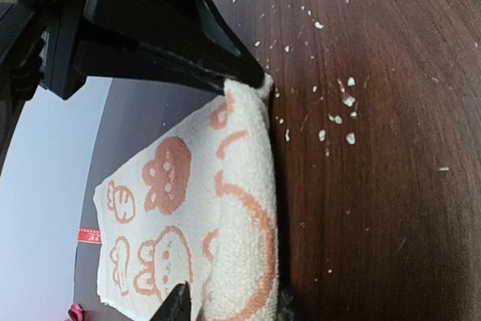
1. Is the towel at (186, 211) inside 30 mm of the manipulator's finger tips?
No
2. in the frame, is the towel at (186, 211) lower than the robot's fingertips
No
